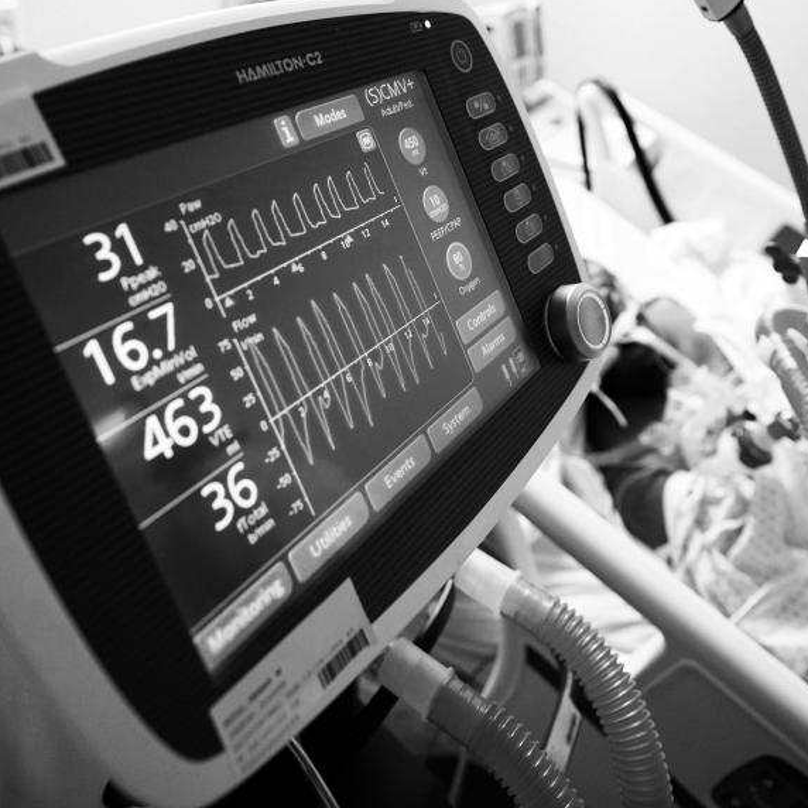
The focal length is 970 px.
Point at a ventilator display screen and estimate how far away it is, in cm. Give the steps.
Pixel: (271, 336)
Endpoints: (195, 642), (360, 86)
Apparent span = √((360 − 195)² + (642 − 86)²) = 580 px
Real span ≈ 23.6 cm
Distance from the camera = focal length × real span ÷ apparent span = 970 × 23.6 ÷ 580 = 39.5 cm
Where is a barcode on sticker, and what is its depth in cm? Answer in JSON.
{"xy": [10, 163], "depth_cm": 32.2}
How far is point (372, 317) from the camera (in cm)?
43.9
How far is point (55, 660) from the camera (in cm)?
30.8
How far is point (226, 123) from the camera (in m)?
0.391
